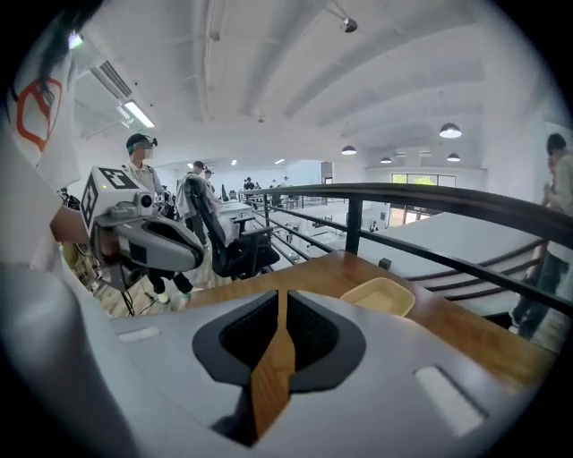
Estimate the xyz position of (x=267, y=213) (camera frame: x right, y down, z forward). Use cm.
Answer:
(-26.2, -16.6, 182.9)

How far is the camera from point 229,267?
0.932m

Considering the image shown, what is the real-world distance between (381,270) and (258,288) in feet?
1.300

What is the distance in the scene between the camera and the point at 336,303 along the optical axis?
7.9 centimetres

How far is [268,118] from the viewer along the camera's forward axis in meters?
3.419

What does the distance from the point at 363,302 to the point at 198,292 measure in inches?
17.95

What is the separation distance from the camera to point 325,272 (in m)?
0.420

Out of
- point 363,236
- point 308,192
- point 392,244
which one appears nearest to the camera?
point 392,244

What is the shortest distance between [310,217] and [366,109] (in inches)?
156.14

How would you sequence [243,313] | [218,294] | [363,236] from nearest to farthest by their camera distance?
[243,313] < [218,294] < [363,236]

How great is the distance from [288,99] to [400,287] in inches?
164.10

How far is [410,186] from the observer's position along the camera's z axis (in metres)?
0.355

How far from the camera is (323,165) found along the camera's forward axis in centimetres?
475.3

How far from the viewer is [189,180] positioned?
81.3 centimetres

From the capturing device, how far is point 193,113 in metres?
2.419

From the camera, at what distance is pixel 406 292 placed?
0.229 m

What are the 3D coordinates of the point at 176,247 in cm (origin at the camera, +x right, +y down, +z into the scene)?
(-11.4, 2.3, 11.8)

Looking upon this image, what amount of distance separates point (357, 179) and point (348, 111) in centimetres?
260.0

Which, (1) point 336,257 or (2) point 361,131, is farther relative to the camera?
(2) point 361,131

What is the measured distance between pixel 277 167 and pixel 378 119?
365.3 centimetres

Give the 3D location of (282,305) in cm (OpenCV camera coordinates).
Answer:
(-1.0, 19.5, 30.1)

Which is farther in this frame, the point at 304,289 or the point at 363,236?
the point at 363,236
